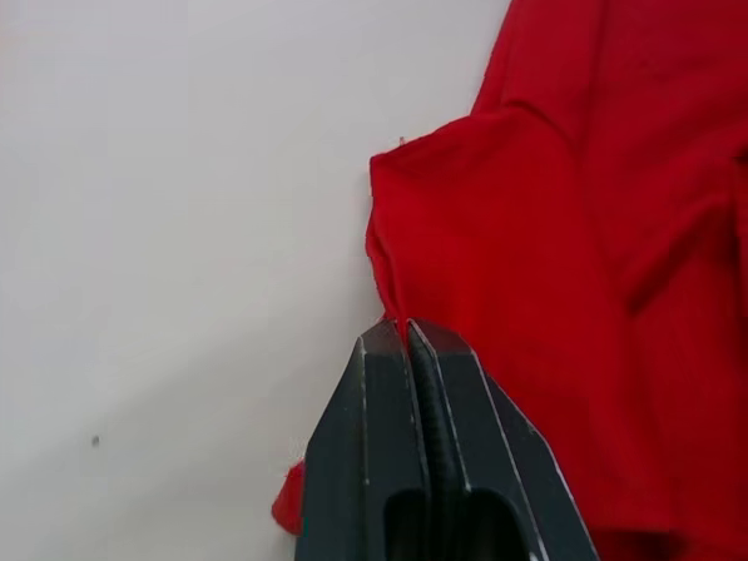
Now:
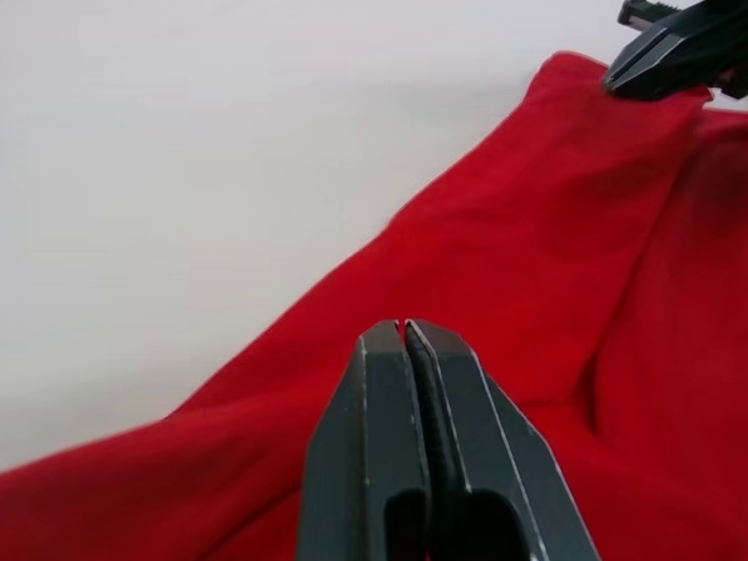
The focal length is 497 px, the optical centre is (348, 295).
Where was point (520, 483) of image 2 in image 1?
on the gripper
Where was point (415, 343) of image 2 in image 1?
on the gripper
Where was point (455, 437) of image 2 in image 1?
on the gripper
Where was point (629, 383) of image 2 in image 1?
out of view
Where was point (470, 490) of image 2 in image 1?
on the gripper
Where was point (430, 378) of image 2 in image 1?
on the gripper
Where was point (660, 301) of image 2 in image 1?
out of view
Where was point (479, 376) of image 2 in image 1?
on the gripper
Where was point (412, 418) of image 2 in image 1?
on the gripper
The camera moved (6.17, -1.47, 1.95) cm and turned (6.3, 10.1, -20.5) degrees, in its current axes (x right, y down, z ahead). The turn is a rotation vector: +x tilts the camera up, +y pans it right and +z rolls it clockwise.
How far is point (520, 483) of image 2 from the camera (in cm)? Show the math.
Same point in image 1: it moves with the camera, so can't triangulate
Depth: about 5.8 cm
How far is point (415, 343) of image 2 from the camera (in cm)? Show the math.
Same point in image 1: it moves with the camera, so can't triangulate
Depth: about 8.3 cm
